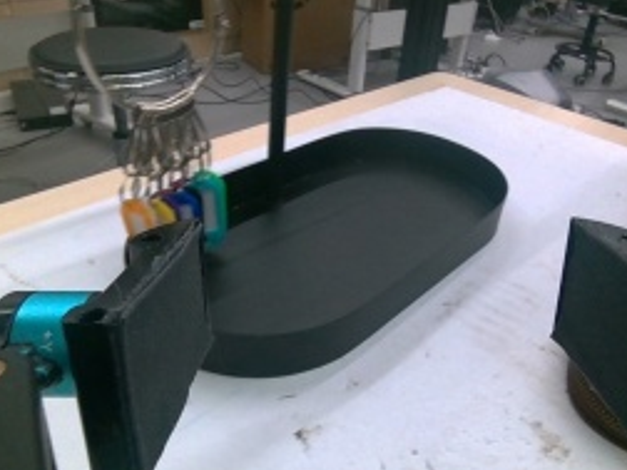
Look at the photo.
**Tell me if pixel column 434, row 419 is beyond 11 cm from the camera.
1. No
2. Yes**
2

